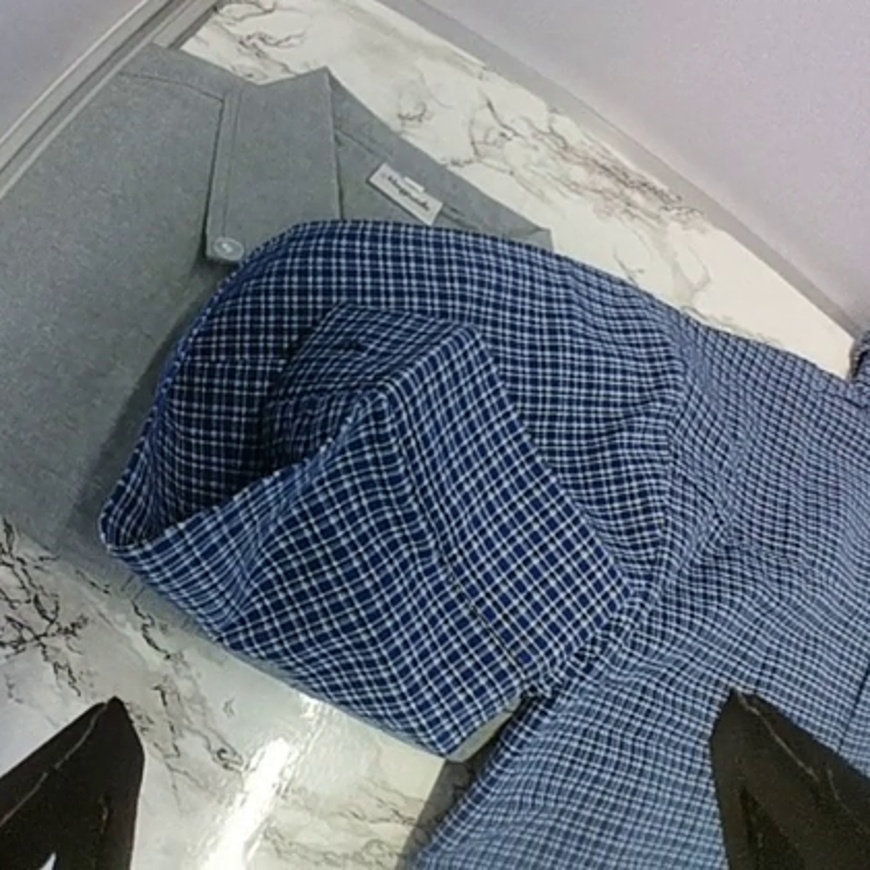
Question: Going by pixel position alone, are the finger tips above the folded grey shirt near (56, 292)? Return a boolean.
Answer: false

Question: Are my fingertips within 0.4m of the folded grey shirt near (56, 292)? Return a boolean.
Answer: true

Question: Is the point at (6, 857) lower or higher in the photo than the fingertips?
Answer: lower

